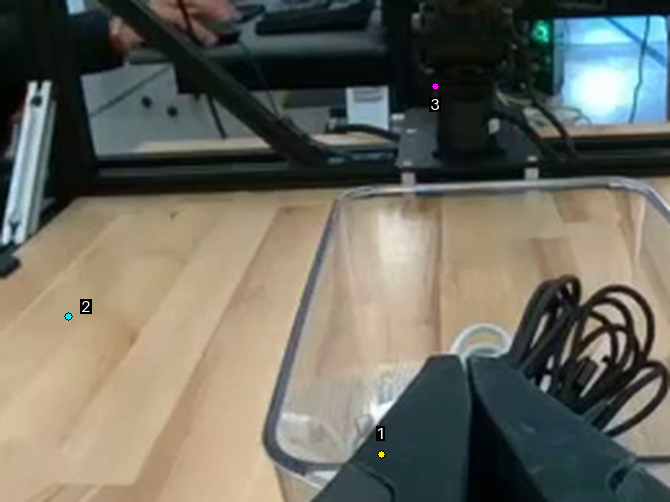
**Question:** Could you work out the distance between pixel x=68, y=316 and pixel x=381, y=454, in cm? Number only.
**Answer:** 51.2

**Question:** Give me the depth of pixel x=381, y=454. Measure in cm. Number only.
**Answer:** 7.5

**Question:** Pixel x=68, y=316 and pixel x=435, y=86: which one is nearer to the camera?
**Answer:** pixel x=68, y=316

